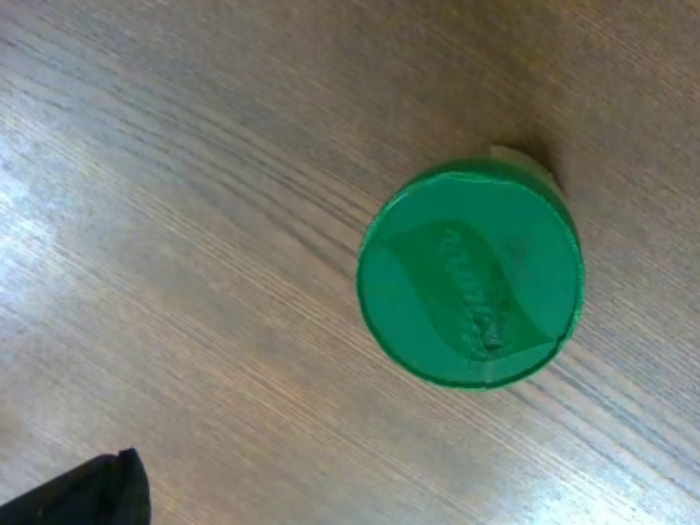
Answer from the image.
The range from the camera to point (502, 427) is 26.6 cm.
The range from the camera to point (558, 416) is 25.7 cm.
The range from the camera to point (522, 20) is 22.0 cm.
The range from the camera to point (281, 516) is 31.4 cm.
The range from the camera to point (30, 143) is 29.5 cm.
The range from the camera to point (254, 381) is 29.6 cm.
